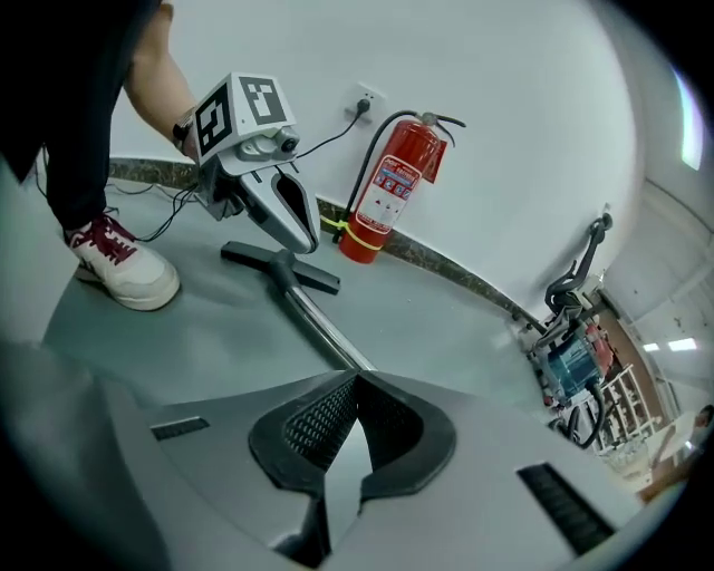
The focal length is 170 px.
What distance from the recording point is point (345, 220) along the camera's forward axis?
1.665 ft

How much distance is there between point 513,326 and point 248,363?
1.526 meters

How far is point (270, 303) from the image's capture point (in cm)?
28.7

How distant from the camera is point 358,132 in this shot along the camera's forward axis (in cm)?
38.2

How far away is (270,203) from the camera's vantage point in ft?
0.455

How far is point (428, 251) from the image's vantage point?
69.1cm

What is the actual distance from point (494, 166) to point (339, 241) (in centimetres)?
65.9

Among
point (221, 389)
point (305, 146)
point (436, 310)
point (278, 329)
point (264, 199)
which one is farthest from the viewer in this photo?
point (436, 310)

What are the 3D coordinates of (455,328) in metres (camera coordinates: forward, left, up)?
(0.529, -0.337, -0.141)

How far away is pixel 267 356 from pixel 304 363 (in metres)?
0.057

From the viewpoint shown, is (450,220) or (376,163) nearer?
(376,163)

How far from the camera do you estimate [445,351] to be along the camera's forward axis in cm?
41.9

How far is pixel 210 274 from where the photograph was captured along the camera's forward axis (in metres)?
0.260

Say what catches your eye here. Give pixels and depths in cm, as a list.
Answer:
- nozzle (280, 265): 28.6 cm
- wand (318, 323): 27.3 cm

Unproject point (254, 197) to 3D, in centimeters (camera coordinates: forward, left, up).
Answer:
(13.0, 9.5, 8.3)

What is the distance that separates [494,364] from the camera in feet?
1.631

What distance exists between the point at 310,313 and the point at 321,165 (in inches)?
17.62

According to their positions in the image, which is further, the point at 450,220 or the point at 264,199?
the point at 450,220
